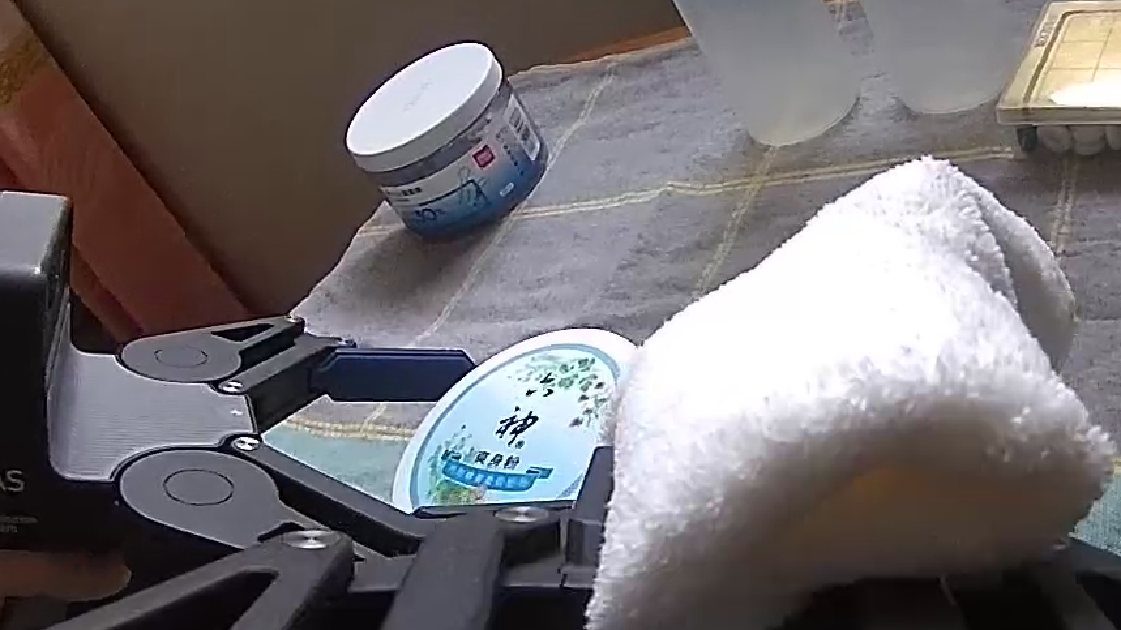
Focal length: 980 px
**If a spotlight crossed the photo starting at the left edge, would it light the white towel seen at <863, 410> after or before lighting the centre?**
After.

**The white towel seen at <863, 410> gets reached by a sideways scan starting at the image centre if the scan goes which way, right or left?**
Right.

